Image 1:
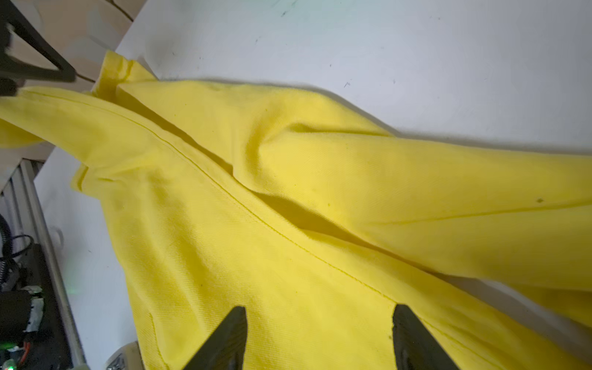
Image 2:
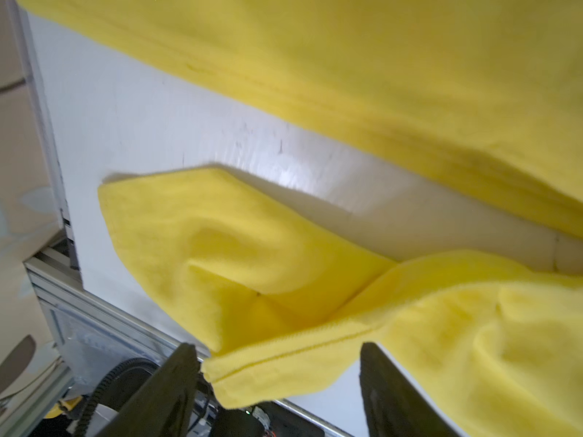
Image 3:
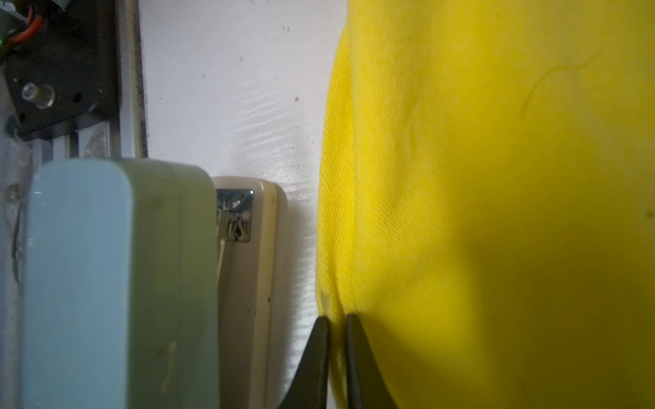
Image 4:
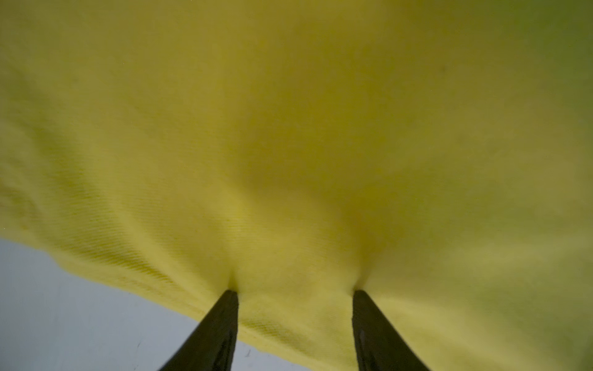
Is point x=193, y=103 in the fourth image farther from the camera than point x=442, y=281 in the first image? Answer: No
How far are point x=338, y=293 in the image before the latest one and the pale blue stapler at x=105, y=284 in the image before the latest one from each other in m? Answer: 0.069 m
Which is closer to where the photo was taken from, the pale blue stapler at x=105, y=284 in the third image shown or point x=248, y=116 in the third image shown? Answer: The pale blue stapler at x=105, y=284 in the third image shown
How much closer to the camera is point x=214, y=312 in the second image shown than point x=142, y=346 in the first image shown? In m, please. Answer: 0.084 m
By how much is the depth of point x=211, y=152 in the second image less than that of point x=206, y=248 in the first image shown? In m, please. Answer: 0.091 m
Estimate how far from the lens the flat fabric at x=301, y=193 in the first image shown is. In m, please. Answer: 0.196 m
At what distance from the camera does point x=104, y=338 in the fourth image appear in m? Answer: 0.128 m
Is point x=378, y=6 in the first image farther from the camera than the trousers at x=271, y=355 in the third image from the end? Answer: Yes
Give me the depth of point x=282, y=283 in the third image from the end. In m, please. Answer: 0.164 m
